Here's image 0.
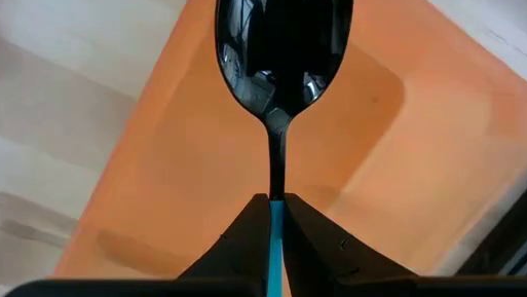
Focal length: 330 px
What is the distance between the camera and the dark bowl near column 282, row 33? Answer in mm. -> 87
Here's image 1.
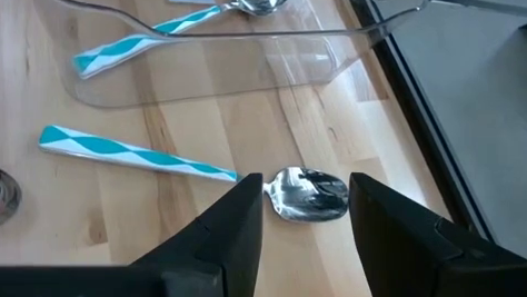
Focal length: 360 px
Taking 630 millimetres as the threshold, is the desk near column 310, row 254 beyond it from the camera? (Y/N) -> N
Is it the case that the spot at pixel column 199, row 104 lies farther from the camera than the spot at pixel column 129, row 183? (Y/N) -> Y
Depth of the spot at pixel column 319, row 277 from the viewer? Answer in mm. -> 253
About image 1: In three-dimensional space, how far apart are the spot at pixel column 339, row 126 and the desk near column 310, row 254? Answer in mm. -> 114
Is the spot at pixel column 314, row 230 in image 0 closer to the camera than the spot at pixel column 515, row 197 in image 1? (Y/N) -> Y
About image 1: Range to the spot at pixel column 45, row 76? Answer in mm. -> 239
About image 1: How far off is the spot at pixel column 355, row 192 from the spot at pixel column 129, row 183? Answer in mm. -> 172
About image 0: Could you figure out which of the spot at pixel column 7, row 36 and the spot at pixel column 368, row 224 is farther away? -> spot at pixel column 368, row 224
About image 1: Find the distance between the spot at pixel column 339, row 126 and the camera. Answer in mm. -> 313
